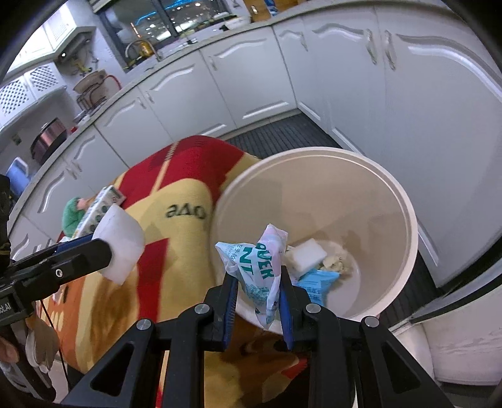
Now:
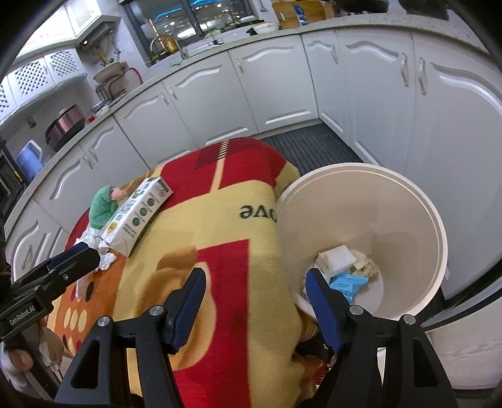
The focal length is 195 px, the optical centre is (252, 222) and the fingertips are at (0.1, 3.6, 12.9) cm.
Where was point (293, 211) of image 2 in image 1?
[241, 205]
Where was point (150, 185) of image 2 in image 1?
[104, 193]
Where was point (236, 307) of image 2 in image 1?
[152, 304]
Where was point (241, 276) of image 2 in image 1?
[158, 275]
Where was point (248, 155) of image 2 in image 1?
[189, 154]
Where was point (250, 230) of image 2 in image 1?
[171, 229]
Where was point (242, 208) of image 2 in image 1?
[170, 208]
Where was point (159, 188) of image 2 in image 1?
[111, 195]
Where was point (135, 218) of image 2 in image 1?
[91, 225]
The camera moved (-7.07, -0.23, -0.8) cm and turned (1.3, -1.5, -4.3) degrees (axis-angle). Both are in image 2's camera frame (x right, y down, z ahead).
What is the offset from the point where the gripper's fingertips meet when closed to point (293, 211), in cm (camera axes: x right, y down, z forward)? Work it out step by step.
Same point in image 1: (241, 205)
Lens distortion: small
With the camera's turn undone = (241, 205) rotated by (-1.3, 1.5, 4.3) degrees = (247, 209)
Disparity in x = 247 - 293 = -46 px
Pixels from centre = 247 - 252 = -5 px
Depth = (focal length * move right - pixels from centre * move ahead) / disparity = (195 * (-7.07) - (-5) * (-0.8)) / (-46) = (-1378.65 - 4) / (-46) = -1382.65 / (-46) = 30.1 cm
Right of the camera = (x - centre x) * depth / focal length = (293 - 252) * 30.1 / 195 = 6.3 cm
Down from the camera = (y - centre y) * depth / focal length = (211 - 222) * 30.1 / 195 = -1.7 cm
From the fingertips = (right, down, depth) - fingertips = (6.3, -1.7, 30.1) - (0.1, 3.6, 12.9) = (6.2, -5.3, 17.2) cm
Between the fingers? no
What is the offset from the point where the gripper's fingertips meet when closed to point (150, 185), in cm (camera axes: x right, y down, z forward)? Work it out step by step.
Same point in image 1: (104, 193)
Lens distortion: too large to triangulate
Depth: about 24.1 cm
Right of the camera: about -14.2 cm
Down from the camera: about -5.3 cm
From the fingertips = (right, down, depth) - fingertips = (-14.2, -5.3, 24.1) - (0.1, 3.6, 12.9) = (-14.3, -8.9, 11.2) cm
Between the fingers? no
